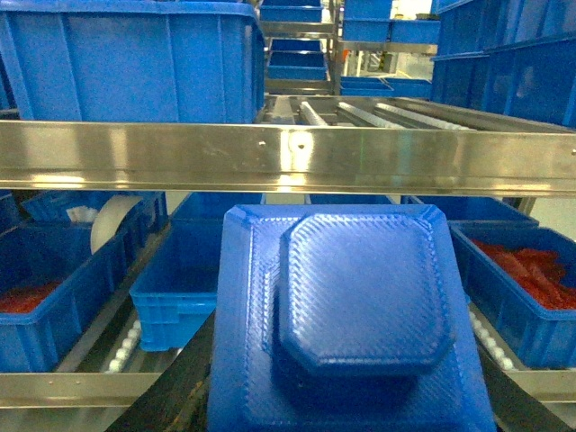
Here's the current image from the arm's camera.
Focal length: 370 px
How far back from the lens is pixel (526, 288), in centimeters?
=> Roughly 101.2 cm from the viewpoint.
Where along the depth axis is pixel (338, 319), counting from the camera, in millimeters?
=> 58 mm.
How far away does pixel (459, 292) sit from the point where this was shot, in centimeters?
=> 6.3 cm, roughly.
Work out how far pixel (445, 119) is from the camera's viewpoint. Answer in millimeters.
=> Somewhere near 1005 mm.
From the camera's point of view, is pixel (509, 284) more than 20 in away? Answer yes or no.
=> yes
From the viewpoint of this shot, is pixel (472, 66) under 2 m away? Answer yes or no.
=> yes
